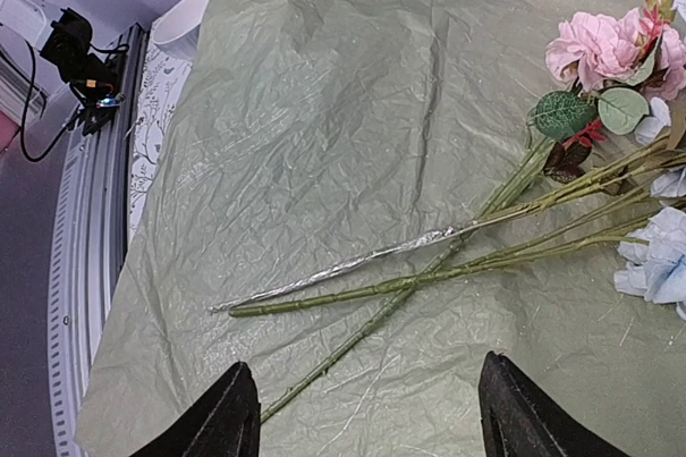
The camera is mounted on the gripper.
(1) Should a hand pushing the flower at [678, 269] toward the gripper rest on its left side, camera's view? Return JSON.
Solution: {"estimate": "no"}
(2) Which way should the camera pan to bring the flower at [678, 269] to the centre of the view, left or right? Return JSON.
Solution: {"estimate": "right"}
